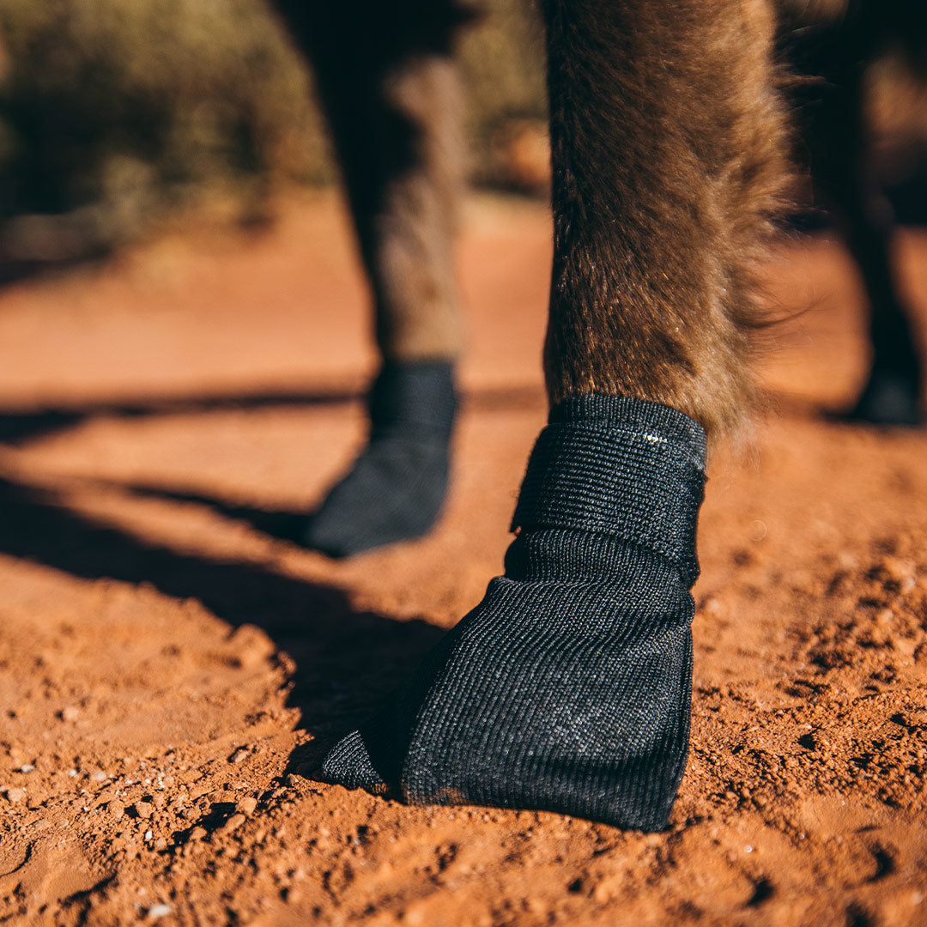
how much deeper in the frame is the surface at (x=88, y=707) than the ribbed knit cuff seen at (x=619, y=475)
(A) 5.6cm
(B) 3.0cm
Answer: (A) 5.6cm
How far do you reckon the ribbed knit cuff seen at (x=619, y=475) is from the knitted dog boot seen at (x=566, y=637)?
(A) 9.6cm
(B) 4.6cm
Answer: (B) 4.6cm
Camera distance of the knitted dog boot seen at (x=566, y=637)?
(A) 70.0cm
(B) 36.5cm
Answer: (B) 36.5cm
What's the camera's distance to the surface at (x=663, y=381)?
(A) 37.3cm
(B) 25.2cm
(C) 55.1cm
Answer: (A) 37.3cm
